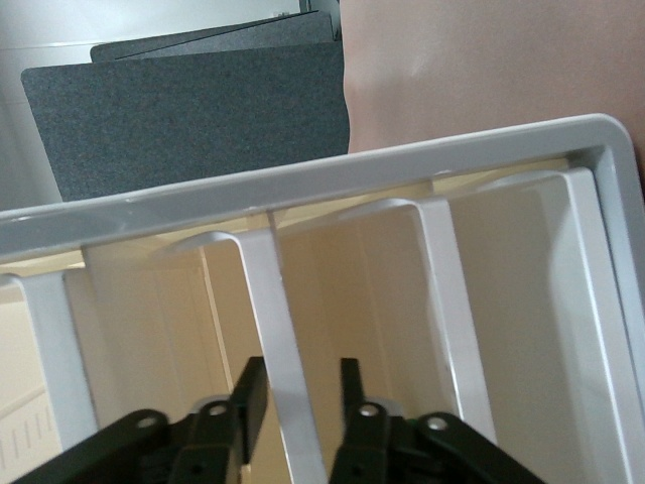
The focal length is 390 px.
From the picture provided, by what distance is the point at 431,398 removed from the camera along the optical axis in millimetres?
178

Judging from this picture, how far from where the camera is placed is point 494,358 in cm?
24.0

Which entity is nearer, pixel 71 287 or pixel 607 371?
pixel 71 287

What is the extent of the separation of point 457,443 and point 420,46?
0.998 ft

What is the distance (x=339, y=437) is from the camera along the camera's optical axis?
0.563ft

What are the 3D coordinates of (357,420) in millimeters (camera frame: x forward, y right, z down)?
(113, 9, 51)

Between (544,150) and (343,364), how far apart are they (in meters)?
0.113

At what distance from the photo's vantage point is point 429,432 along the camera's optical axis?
4.18 inches

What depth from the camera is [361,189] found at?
13.4cm

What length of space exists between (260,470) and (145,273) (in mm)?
106

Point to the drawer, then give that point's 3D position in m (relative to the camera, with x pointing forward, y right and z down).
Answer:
[323, 304], at (0.221, -0.002, 0.033)

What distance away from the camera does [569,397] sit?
0.188 metres

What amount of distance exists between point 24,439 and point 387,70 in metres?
0.390

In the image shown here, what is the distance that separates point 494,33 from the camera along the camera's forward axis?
0.751 feet

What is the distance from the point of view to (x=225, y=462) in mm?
88

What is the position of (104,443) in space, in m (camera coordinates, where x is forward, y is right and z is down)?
(0.100, -0.057, 0.051)

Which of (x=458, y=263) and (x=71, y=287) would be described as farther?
(x=458, y=263)

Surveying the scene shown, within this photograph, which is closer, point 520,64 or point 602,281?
point 602,281
